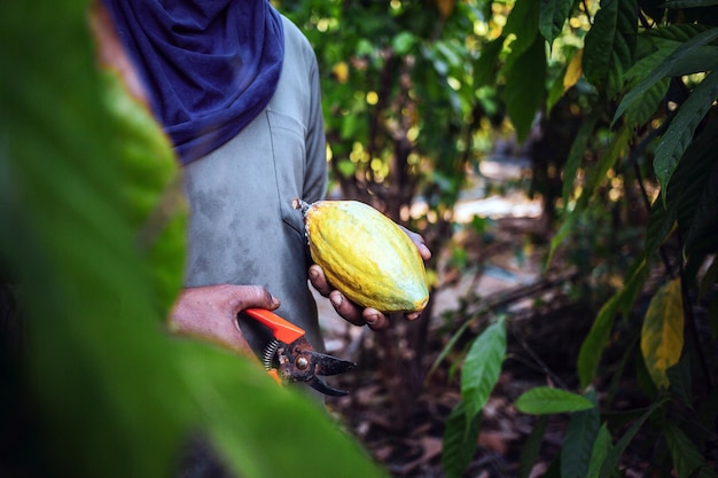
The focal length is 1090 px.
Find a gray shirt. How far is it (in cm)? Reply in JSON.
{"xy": [263, 197], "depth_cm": 139.2}
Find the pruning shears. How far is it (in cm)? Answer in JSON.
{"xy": [296, 354], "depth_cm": 129.6}
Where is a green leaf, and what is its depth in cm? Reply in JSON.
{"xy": [607, 323], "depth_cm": 152.0}
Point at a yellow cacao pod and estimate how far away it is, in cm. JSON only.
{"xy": [366, 256], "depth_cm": 129.8}
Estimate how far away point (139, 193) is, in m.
0.666
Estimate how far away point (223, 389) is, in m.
0.668
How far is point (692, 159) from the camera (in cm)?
124.1
